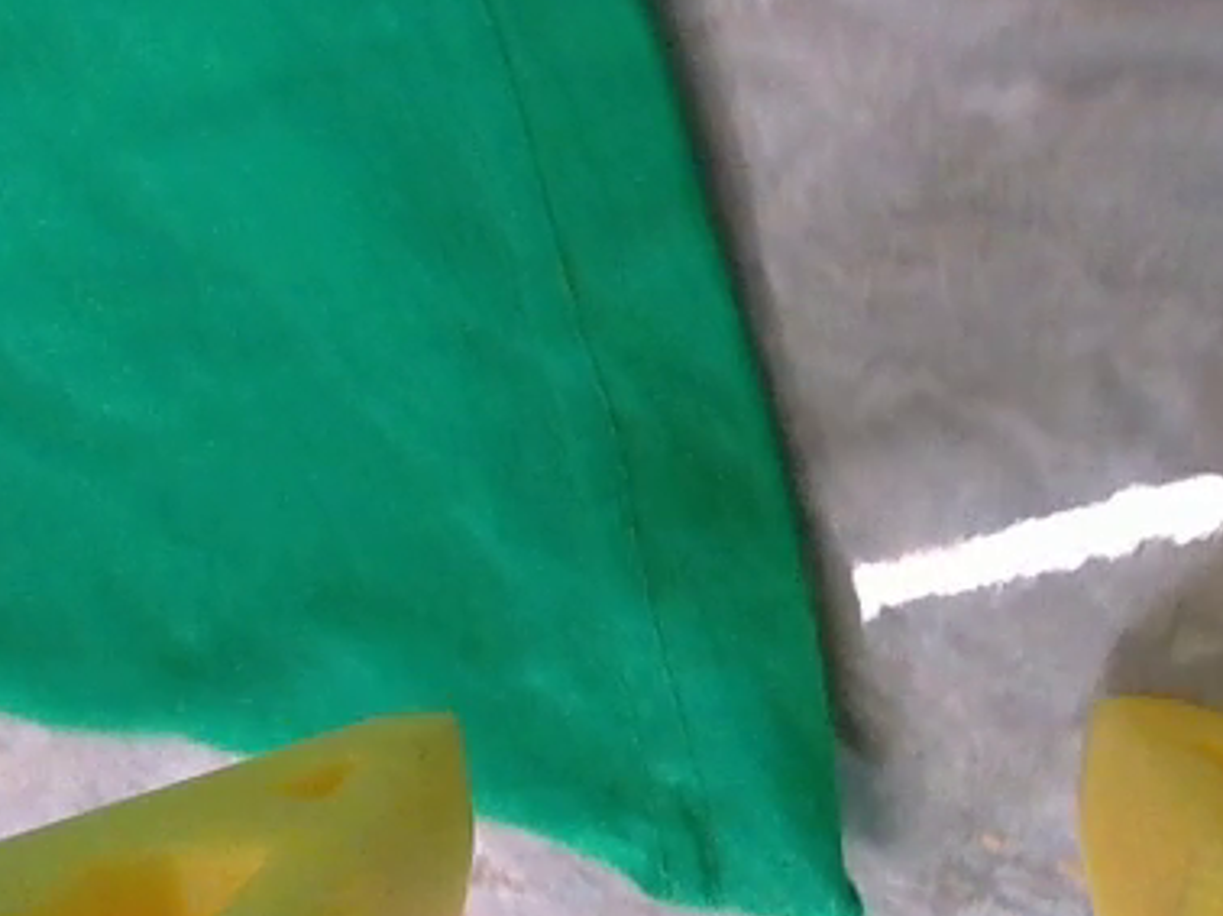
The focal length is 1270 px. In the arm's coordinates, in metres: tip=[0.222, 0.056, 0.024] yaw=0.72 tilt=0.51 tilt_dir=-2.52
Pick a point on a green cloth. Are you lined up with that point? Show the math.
Green cloth: at (234, 351)
Going straight down, the gripper lands at: (850, 663)
Offset right in the picture ≈ -0.066 m
Offset up in the picture ≈ 0.016 m
Picture right, in the arm's axes = (cos(yaw), sin(yaw)) = (cos(0.72), sin(0.72)) = (0.752, 0.659)
Picture up, in the arm's axes = (-sin(yaw), cos(yaw)) = (-0.659, 0.752)
Move = offset right · picture right + offset up · picture up = -0.066 · (0.752, 0.659) + 0.016 · (-0.659, 0.752) = (-0.060, -0.031) m
New position = tip + move = (0.222, 0.056) + (-0.060, -0.031) = (0.162, 0.025) m
Length of the move = √((-0.060)² + (-0.031)²) = 0.068 m
Lined up (within 0.02 m)? 0.068 ≥ 0.02, so no
